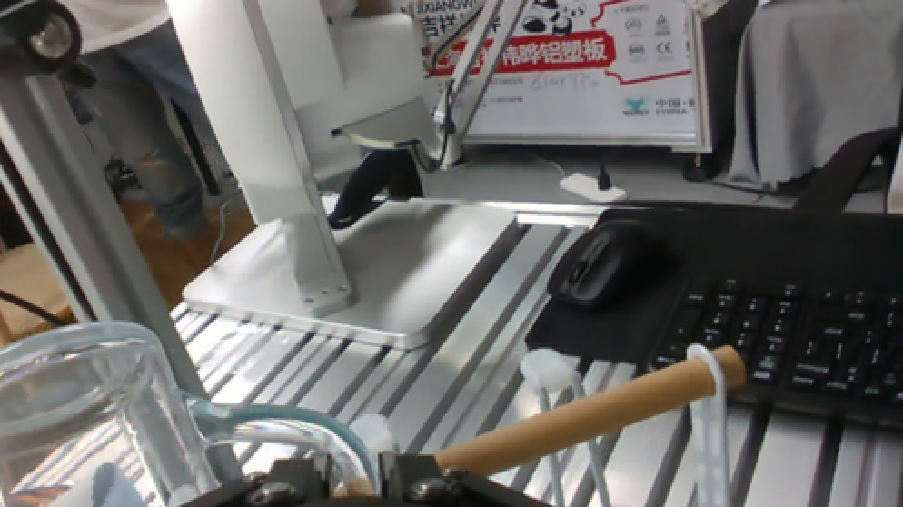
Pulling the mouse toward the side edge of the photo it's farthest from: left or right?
left
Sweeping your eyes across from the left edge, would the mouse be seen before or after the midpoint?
after
